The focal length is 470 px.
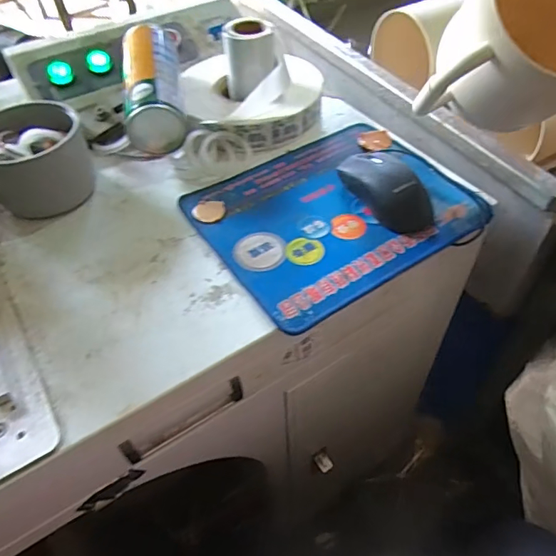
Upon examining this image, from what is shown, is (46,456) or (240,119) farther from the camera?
(240,119)

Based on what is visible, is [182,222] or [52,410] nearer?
[52,410]

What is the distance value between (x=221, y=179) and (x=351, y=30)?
2.754 feet

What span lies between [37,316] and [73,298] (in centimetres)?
3.3

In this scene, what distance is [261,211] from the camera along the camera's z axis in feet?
1.594

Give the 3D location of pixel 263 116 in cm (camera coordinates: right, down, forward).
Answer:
(-1.7, -18.4, 54.0)

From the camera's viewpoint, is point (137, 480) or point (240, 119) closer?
point (137, 480)

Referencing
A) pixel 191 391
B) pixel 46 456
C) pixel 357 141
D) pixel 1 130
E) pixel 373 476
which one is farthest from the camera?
pixel 373 476

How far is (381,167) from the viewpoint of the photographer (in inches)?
18.58

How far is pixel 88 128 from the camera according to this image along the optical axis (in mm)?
560

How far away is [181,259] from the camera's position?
1.475 ft

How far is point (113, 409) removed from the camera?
13.90 inches

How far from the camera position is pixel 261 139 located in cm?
54.7

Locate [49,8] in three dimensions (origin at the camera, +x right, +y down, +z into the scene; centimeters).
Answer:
(-93.4, -110.3, 193.6)

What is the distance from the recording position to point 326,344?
0.466 metres

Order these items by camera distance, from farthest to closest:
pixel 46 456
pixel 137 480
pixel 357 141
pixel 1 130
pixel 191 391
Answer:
pixel 357 141, pixel 1 130, pixel 137 480, pixel 191 391, pixel 46 456

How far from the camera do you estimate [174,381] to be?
370 mm

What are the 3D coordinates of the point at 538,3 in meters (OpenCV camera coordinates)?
(0.247, -0.260, 0.450)

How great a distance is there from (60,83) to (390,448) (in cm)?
84.8

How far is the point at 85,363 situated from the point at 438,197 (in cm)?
36.8

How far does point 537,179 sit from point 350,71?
31.8cm

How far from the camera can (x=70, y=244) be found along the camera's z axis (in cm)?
46.8

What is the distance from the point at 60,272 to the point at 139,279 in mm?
76
